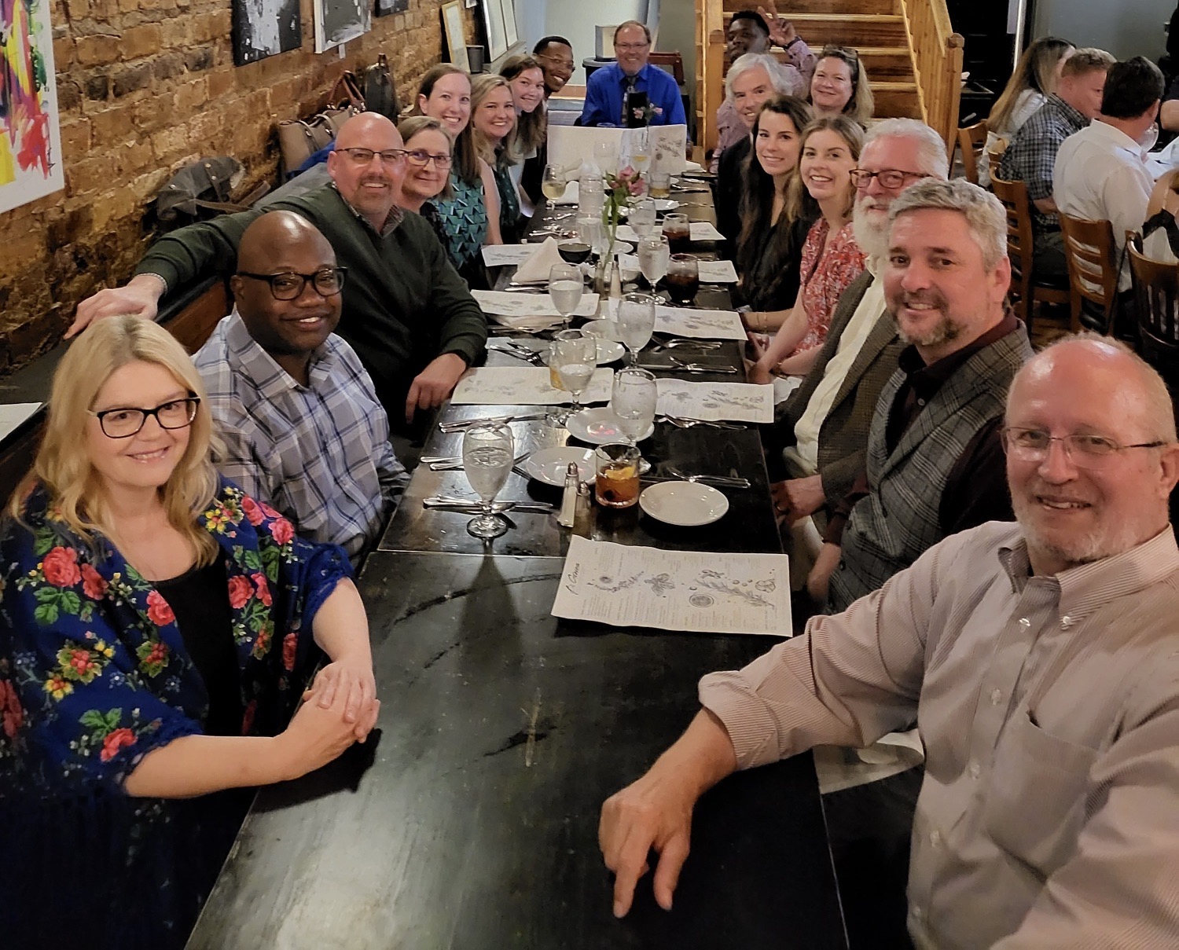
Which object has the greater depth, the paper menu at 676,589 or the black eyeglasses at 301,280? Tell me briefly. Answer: The black eyeglasses, I'd say.
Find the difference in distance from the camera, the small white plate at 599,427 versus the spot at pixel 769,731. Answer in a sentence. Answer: The small white plate at 599,427 sits 0.67 meters further back.
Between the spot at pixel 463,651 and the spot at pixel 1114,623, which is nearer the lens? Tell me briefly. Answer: Looks like the spot at pixel 1114,623.
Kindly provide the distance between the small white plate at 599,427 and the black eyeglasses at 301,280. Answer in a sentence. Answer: My estimate is 0.51 meters.
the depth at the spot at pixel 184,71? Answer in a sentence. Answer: I'd say 3.15 meters.
